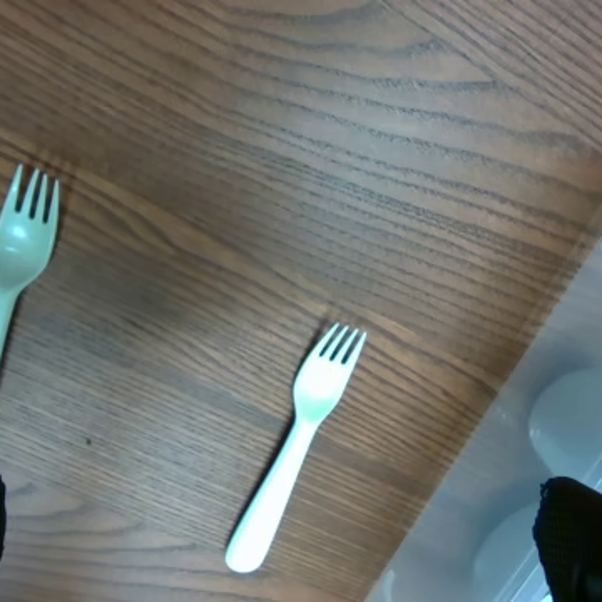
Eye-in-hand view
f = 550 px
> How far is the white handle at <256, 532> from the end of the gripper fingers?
Approximately 8.8 inches.
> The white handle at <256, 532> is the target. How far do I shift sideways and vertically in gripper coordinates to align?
Left: 0.4 inches, then down: 6.8 inches.
